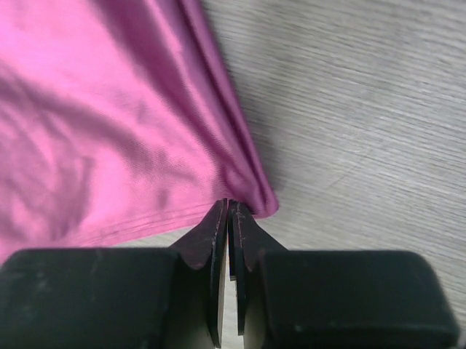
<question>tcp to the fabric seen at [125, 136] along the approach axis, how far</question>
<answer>Roughly 3.9 cm.</answer>
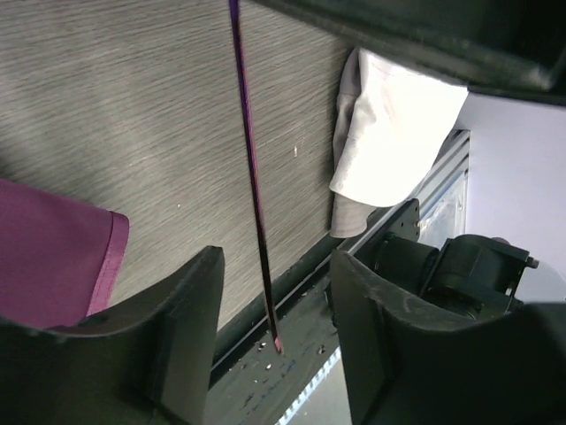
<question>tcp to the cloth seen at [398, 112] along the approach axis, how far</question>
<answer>Roughly 20.0 cm.</answer>
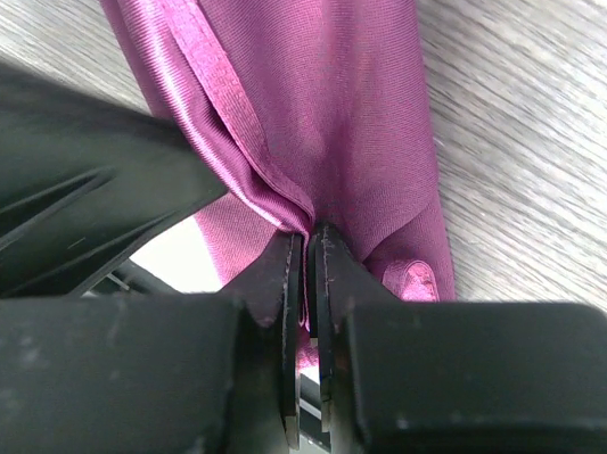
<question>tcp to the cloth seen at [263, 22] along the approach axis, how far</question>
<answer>Roughly 2.0 cm.</answer>
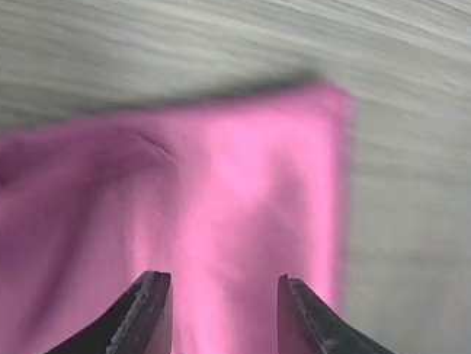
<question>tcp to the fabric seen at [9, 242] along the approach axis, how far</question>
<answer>Roughly 2.6 cm.</answer>
